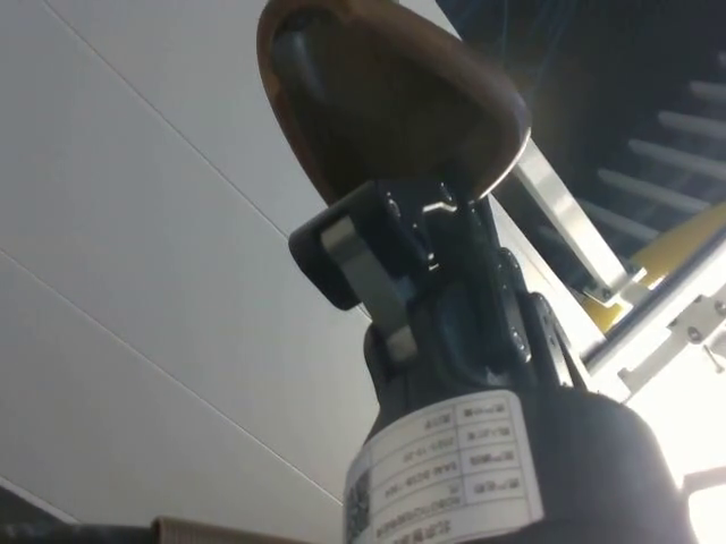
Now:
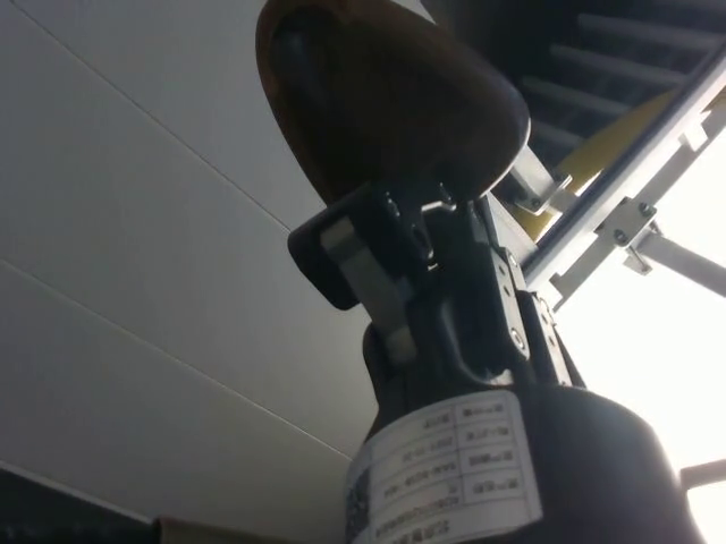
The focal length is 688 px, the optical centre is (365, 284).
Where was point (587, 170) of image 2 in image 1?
[662, 266]
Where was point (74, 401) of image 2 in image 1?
[123, 451]
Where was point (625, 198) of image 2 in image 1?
[700, 296]
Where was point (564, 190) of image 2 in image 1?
[636, 283]
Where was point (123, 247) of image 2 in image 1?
[187, 302]
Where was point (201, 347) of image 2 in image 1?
[252, 408]
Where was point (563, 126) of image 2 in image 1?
[638, 219]
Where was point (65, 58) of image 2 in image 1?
[153, 121]
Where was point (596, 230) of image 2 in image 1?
[668, 326]
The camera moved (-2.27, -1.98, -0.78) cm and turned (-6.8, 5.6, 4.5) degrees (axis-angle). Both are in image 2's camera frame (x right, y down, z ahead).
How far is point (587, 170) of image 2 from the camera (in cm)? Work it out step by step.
Match in image 1: (662, 266)
Lens distortion: small
Without the rotation = (662, 266) rotated by (6.8, -5.6, -4.5) degrees = (583, 166)
Parallax in x = 583 - 587 = -4 px, too small to triangulate
Depth by eye ~ 237.1 cm
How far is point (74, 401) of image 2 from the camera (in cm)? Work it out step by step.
Match in image 1: (123, 451)
Lens distortion: small
Without the rotation = (123, 451) rotated by (6.8, -5.6, -4.5) degrees = (62, 393)
Parallax in x = 62 - 74 = -12 px
Pixels from centre = 62 - 365 = -303 px
Depth = (focal length * move right - pixels from centre * move ahead) / parallax = (688 * (-2.27) - (-303) * (-0.78)) / (-12) = (-1561.76 - 236.34) / (-12) = -1798.1 / (-12) = 149.8 cm
